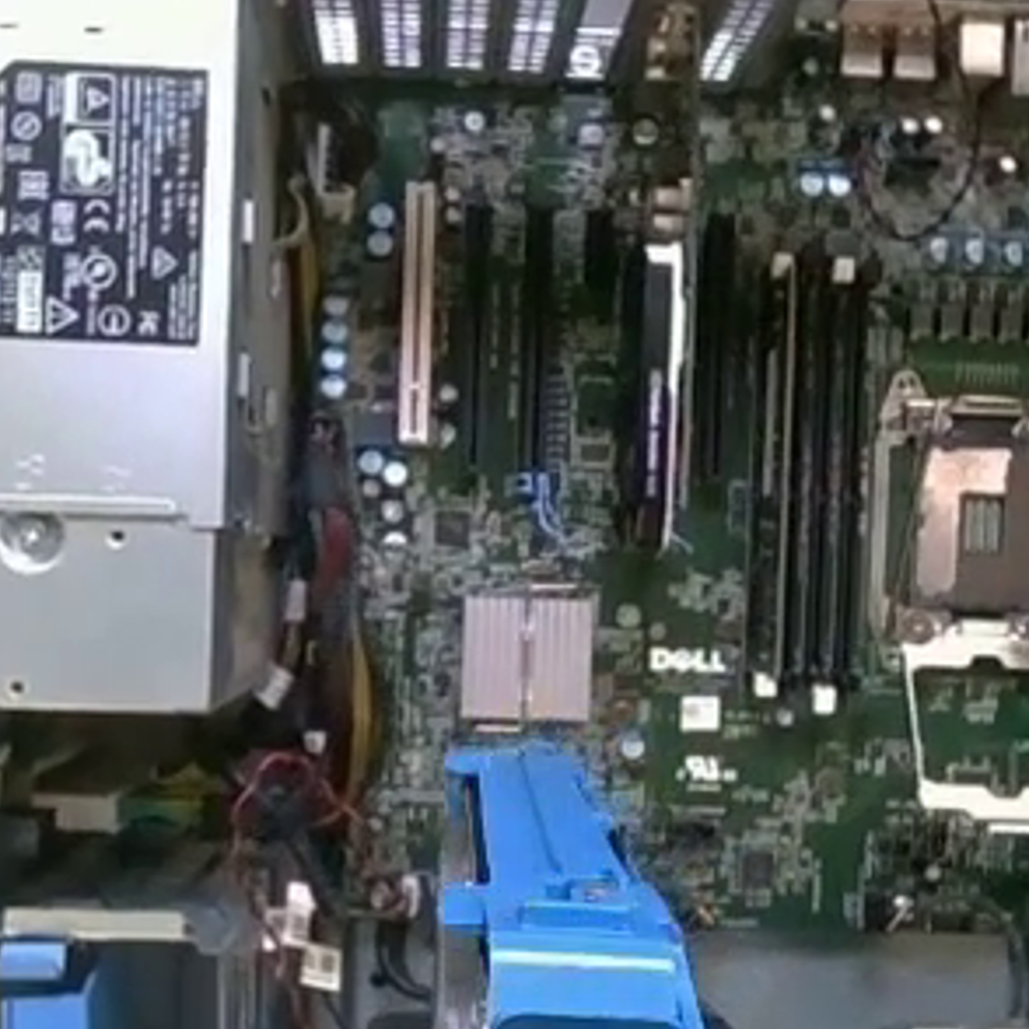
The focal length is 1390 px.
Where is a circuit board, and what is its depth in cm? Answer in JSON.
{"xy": [1016, 239], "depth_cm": 46.8}
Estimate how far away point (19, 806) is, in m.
0.363
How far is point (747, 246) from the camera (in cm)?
47.0
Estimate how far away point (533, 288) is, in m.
0.465
